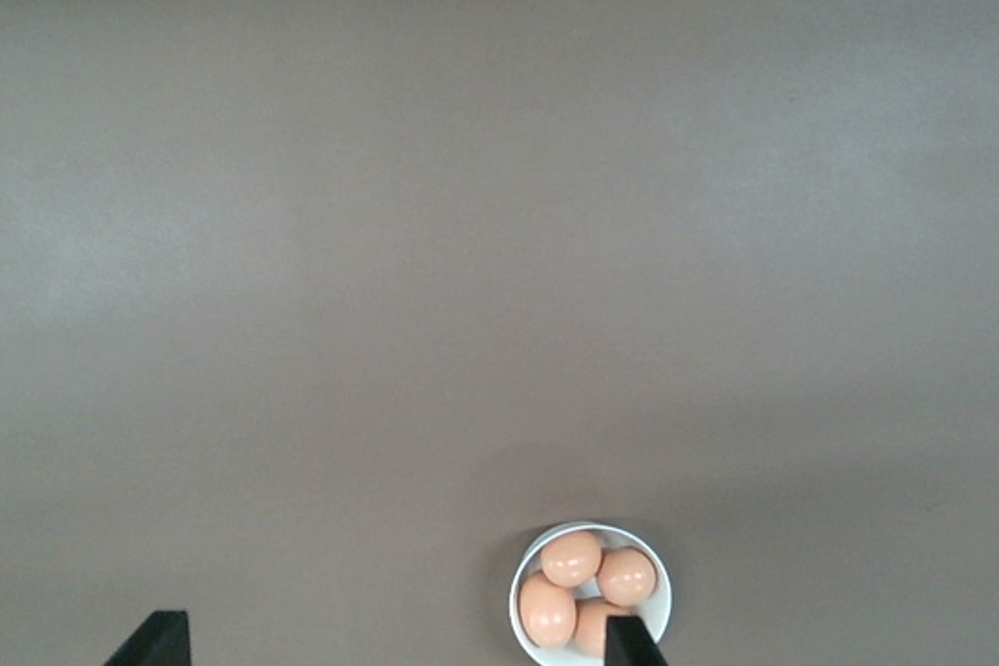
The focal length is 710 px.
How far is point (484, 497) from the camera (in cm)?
55.0
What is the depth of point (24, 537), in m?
0.549
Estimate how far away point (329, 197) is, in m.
0.524
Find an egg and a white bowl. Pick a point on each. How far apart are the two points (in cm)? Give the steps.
Egg: at (545, 603), depth ≈ 51.3 cm
White bowl: at (565, 661), depth ≈ 51.8 cm
Difference across the image ≈ 4.8 cm
Depth difference = 51.8 - 51.3 = 0.5 cm
Total distance = √(difference across the image² + depth difference²) = √(4.8² + 0.5²) = 4.8 cm
